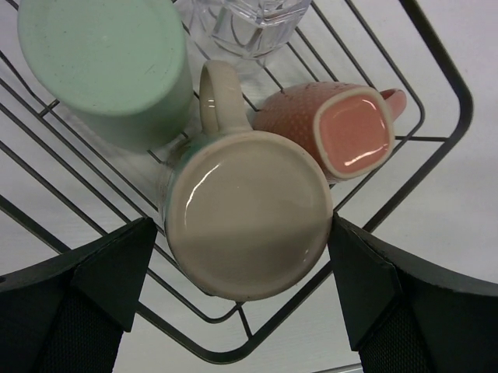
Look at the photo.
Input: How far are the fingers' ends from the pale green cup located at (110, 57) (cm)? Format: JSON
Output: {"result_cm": 9.4}
